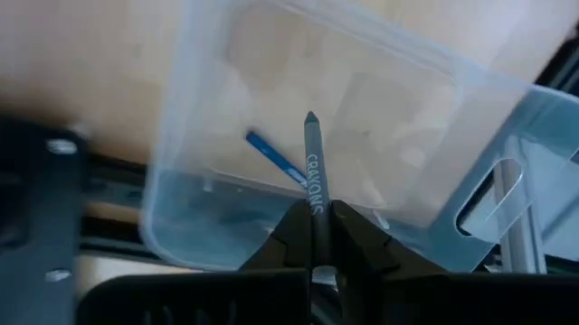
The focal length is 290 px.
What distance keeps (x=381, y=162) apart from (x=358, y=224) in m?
0.164

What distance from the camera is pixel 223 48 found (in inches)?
6.91

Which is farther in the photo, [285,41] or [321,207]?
[285,41]

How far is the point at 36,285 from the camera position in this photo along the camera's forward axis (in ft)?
0.697

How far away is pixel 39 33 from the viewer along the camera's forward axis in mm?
157

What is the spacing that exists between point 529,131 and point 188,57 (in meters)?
0.267

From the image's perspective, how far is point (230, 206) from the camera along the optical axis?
213mm

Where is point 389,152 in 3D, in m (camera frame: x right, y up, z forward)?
(0.077, 0.011, 0.232)

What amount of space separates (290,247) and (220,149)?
152 mm

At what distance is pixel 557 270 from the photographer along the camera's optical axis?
323 mm

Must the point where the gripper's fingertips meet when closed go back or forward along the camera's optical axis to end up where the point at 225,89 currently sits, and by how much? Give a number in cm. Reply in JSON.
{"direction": "forward", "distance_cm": 7.9}

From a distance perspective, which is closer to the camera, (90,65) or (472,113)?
(90,65)

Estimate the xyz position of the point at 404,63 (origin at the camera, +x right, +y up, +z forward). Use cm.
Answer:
(7.6, 6.9, 19.8)

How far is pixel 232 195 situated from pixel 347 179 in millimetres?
93

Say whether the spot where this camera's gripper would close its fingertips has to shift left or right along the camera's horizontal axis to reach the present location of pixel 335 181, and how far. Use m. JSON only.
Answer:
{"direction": "right", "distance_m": 0.025}

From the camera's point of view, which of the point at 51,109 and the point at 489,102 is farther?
the point at 489,102

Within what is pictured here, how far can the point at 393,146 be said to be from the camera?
0.754 feet

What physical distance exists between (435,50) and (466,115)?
0.062m

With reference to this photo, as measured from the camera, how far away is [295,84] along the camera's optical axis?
0.634 feet

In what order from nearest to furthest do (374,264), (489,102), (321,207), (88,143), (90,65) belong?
(374,264), (321,207), (90,65), (88,143), (489,102)

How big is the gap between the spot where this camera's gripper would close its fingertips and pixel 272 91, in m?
0.110

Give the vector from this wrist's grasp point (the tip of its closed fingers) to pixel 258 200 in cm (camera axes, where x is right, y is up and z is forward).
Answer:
(-3.6, -0.8, 11.4)

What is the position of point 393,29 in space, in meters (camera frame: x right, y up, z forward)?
(0.065, 0.087, 0.185)

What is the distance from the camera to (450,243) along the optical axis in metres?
0.262

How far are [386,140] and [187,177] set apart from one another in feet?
0.499

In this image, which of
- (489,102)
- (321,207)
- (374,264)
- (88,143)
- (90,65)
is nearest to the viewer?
(374,264)

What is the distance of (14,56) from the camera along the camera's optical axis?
16.1 cm
